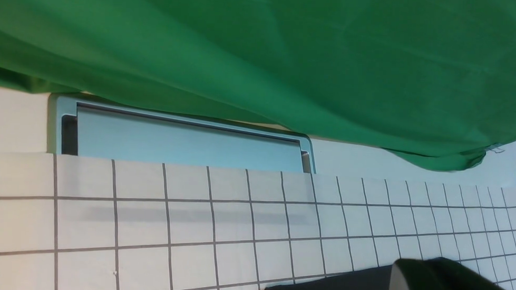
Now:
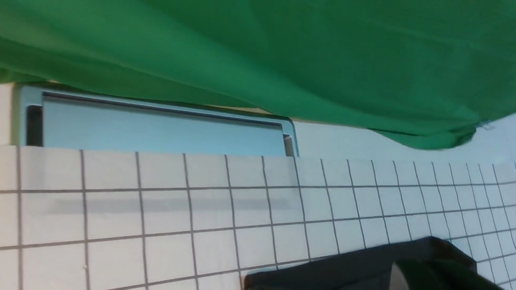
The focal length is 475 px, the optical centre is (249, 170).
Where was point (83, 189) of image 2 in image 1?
[114, 198]
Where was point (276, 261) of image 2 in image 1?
[294, 275]
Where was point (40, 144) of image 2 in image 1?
[75, 153]
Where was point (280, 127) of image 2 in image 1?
[298, 143]
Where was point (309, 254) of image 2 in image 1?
[325, 270]
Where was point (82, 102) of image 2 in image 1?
[115, 114]
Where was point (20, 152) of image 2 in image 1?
[56, 160]
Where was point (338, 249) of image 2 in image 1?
[352, 266]
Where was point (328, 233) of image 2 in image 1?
[343, 250]
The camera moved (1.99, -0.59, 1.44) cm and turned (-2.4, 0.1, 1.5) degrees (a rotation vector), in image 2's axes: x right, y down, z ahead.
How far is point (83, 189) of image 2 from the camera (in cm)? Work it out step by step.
Same point in image 1: (114, 198)
Lens distortion: small
With the camera's turn undone = (114, 198) rotated by (2.4, -0.1, -1.5) degrees = (114, 182)
Parallax in x = 114 - 83 = 31 px
Pixels from centre = 114 - 249 = -135 px
Depth = (focal length · move right - pixels from centre · move ahead) / parallax = (475 · 1.99 - (-135) · 1.44) / 31 = (945.25 - (-194.4)) / 31 = 1139.65 / 31 = 36.8 cm
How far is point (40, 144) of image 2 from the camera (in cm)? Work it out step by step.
Same point in image 1: (75, 153)
Lens distortion: small
With the camera's turn undone = (75, 153) rotated by (2.4, -0.1, -1.5) degrees = (73, 138)
Parallax in x = 73 - 40 = 33 px
Pixels from centre = 73 - 249 = -176 px
Depth = (focal length · move right - pixels from centre · move ahead) / parallax = (475 · 1.99 - (-176) · 1.44) / 33 = (945.25 - (-253.44)) / 33 = 1198.69 / 33 = 36.3 cm
